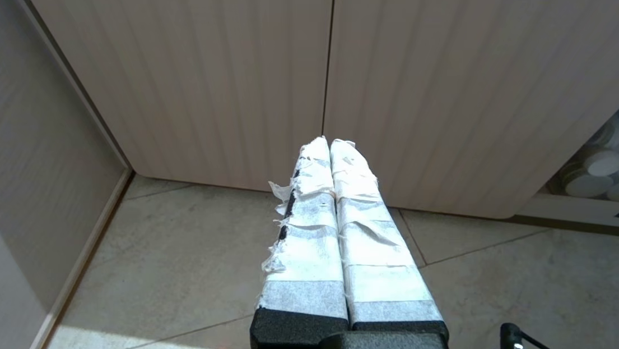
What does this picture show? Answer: A gripper with two fingers wrapped in frayed white tape points toward pale wood-look doors above a beige tiled floor.
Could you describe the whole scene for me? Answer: The view looks down past a black gripper whose fingers are covered in ragged white tape. Ahead are light, striped wood-look panels that meet at a dark vertical gap, with beige floor tiles below them. On the right edge, some pale rounded objects sit in a shadowy open space, and a patch of brighter light falls on the floor at the lower left.
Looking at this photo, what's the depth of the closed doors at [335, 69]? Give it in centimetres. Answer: ~53.0 centimeters.
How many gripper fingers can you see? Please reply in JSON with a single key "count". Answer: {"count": 2}
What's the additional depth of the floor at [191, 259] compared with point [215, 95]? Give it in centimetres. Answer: ~17.3 centimeters.
